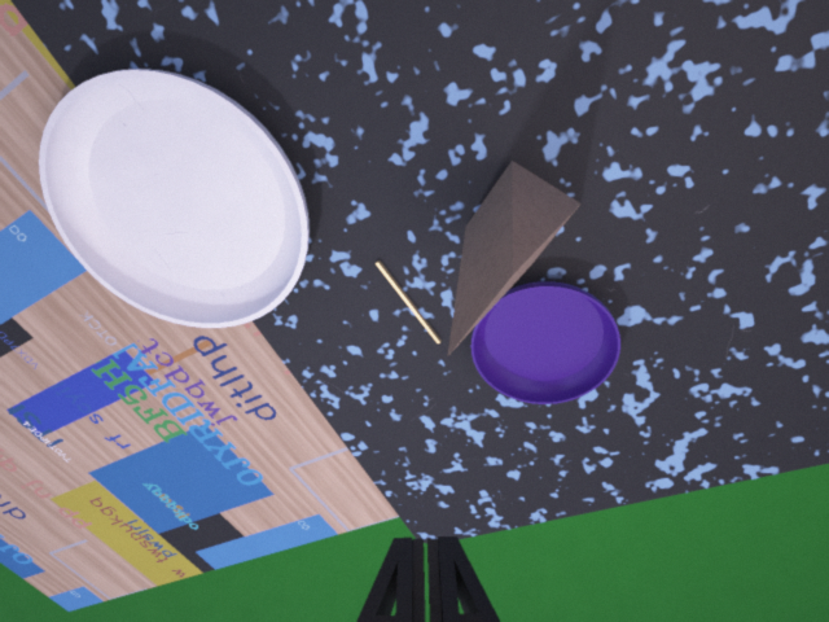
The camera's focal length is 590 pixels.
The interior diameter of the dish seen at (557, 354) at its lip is 7.5 centimeters.
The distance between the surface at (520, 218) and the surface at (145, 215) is 20.4 centimeters.
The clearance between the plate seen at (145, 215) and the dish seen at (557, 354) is 9.5 centimeters.
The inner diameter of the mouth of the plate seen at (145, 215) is 13.1 centimeters.
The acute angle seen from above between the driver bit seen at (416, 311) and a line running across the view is 55 deg.
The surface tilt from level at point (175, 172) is 0 deg.
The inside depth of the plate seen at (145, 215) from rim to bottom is 1.5 centimeters.
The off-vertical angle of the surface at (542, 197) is 0 deg.
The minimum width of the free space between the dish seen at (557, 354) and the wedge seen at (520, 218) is 0.7 centimeters.
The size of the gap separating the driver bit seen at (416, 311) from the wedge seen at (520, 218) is 4.9 centimeters.
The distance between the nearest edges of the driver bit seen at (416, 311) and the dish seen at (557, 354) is 2.1 centimeters.
